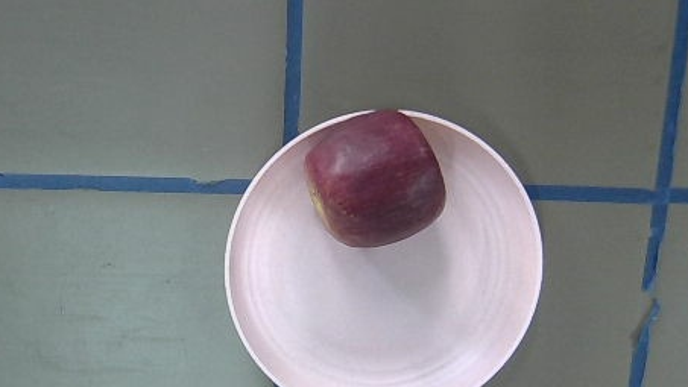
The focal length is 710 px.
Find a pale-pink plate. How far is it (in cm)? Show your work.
Pixel: (381, 334)
Edges: (225, 266), (541, 266)
Apparent span = 541 − 225 = 316 px
Real span ≈ 19.7 cm
Distance = focal length × real span / apparent span = 710 × 19.7 / 316 = 44.3 cm
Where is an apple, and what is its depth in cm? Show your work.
Pixel: (375, 184)
Edges: (348, 119), (399, 239)
Apparent span = √((399 − 348)² + (239 − 119)²) = 130 px
Real span ≈ 7.3 cm
Distance = focal length × real span / apparent span = 710 × 7.3 / 130 = 39.9 cm
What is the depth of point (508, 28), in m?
0.44
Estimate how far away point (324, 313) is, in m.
0.47
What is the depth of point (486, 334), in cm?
46.3
